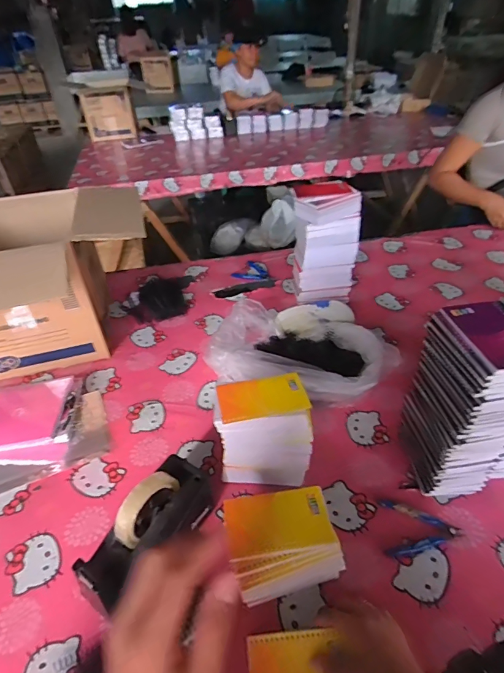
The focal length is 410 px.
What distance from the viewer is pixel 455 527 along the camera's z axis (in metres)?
0.622

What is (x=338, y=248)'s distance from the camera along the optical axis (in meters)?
1.009

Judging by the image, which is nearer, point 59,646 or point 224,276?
point 59,646

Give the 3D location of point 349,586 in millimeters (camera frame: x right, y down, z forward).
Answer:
(133, 339, 555)

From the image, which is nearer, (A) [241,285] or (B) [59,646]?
(B) [59,646]

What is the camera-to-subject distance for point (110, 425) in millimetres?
805

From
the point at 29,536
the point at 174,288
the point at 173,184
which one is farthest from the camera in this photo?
the point at 173,184

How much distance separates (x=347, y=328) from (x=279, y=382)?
1.088ft

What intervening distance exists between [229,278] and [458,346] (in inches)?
31.21

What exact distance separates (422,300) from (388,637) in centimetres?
83.7

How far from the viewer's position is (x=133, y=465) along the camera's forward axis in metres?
0.731

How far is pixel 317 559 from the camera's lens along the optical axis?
0.508 meters

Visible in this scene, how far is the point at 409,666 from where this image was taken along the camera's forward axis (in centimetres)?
45.1

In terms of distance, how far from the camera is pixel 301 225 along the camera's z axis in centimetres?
96.3

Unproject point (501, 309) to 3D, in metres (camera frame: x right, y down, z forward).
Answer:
(0.348, -0.038, 0.570)

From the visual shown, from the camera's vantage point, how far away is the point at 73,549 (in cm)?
62.1

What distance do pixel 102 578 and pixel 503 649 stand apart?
509 millimetres

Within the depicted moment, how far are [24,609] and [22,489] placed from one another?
0.663 feet

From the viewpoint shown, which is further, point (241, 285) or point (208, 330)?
point (241, 285)

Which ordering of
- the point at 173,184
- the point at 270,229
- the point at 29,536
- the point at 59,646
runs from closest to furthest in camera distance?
the point at 59,646 < the point at 29,536 < the point at 173,184 < the point at 270,229

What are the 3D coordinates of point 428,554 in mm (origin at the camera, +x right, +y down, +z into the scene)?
(256, 316, 592)

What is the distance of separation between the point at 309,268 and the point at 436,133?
6.599ft

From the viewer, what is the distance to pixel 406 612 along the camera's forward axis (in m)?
0.535
